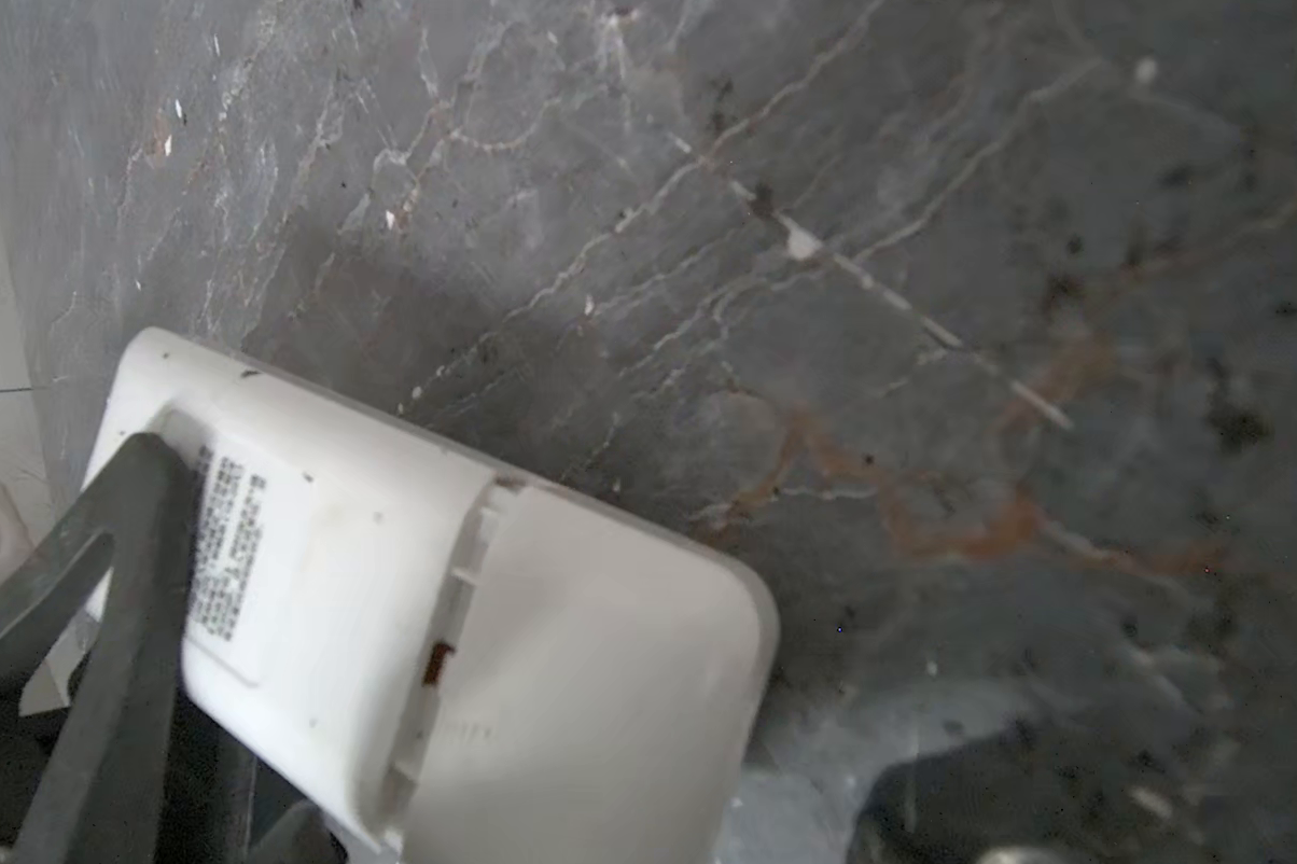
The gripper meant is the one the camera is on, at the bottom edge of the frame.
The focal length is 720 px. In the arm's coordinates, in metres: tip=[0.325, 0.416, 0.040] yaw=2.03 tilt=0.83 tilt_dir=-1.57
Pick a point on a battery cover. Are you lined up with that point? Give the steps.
Battery cover: at (586, 741)
Spot straight below the gripper: (587, 840)
Error right in the image ~ 0.003 m
Error up in the image ~ 0.015 m
Image right, in the arm's axes = (cos(yaw), sin(yaw)) = (cos(2.03), sin(2.03)) = (-0.443, 0.896)
Image up, in the arm's axes = (-sin(yaw), cos(yaw)) = (-0.896, -0.443)
Move = error right * image right + error up * image up = 0.003 * (-0.443, 0.896) + 0.015 * (-0.896, -0.443) = (-0.015, -0.004) m
Target = tip + move = (0.325, 0.416) + (-0.015, -0.004) = (0.310, 0.412) m
Distance to move = sqrt((-0.015)**2 + (-0.004)**2) = 0.016 m
Lined up (within 0.02 m)? 0.016 < 0.02, so yes
